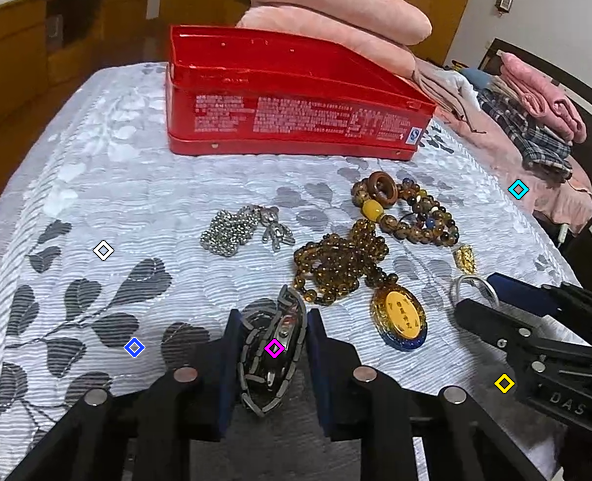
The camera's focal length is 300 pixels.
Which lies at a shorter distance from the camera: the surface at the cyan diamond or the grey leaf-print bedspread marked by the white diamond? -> The grey leaf-print bedspread marked by the white diamond.
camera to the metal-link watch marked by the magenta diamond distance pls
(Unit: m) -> About 0.110 m.
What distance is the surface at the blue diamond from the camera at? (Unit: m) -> About 0.107 m.
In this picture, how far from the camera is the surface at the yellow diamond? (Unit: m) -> About 0.138 m.
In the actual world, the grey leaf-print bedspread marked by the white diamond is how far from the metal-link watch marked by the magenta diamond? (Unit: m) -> About 0.101 m.
